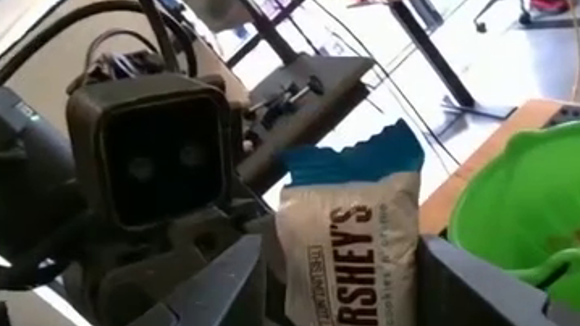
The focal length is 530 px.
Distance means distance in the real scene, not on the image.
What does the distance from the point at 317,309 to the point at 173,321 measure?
46 mm

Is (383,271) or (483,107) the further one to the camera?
(483,107)

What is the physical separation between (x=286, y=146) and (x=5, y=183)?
0.801 metres

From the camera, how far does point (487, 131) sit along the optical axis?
2546 mm

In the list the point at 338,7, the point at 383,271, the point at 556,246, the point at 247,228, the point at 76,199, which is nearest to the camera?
the point at 383,271

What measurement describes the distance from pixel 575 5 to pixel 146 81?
3.262 m

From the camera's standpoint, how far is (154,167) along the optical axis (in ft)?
0.590

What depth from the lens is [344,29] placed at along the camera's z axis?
3391 mm

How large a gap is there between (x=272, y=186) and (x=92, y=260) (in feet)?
2.613

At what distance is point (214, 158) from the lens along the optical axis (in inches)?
7.52

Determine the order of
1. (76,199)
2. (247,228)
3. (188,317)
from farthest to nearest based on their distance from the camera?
(76,199)
(247,228)
(188,317)

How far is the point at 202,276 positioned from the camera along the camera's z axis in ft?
0.268

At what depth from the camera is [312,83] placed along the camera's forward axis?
1.096 m

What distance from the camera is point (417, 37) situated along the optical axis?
272.6cm

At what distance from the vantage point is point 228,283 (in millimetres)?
79

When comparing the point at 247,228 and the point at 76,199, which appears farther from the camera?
the point at 76,199

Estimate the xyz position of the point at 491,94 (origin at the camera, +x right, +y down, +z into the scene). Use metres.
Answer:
(1.079, -0.367, 2.778)

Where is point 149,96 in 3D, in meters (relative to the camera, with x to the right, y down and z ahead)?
(-0.046, -0.022, 0.174)

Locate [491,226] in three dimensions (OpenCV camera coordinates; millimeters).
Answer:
(186, 59, 477)

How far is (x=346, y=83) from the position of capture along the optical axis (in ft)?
3.342

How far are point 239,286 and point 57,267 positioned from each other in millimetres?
171

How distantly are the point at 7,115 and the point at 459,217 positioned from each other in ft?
1.243

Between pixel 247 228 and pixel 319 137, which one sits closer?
pixel 247 228
